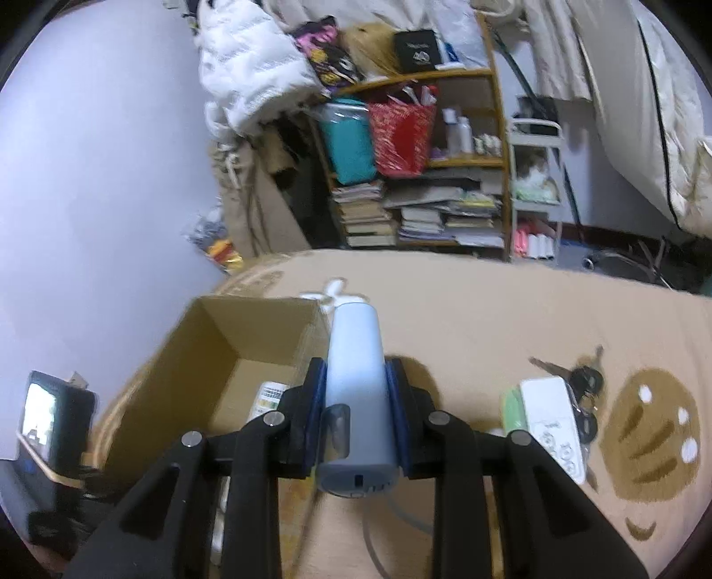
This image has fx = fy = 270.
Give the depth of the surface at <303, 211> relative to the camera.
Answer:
118.8cm
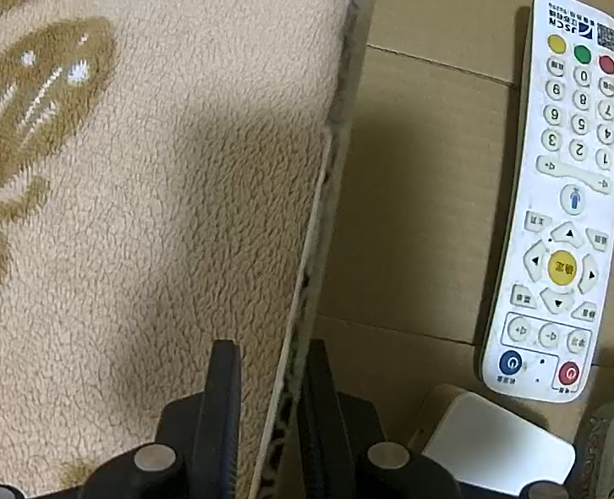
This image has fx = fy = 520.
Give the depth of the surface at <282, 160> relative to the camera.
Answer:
18.6cm
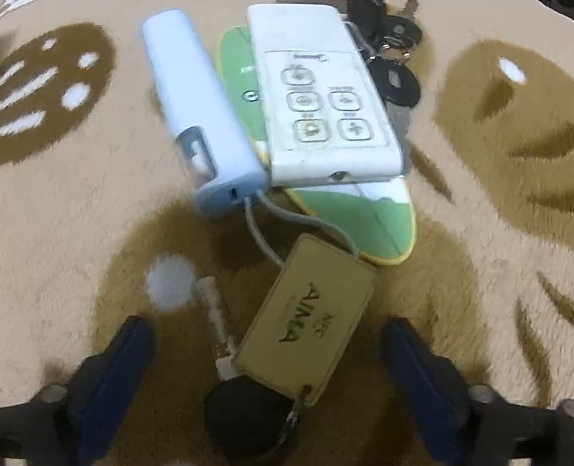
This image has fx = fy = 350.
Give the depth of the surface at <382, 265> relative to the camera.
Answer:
12.3cm
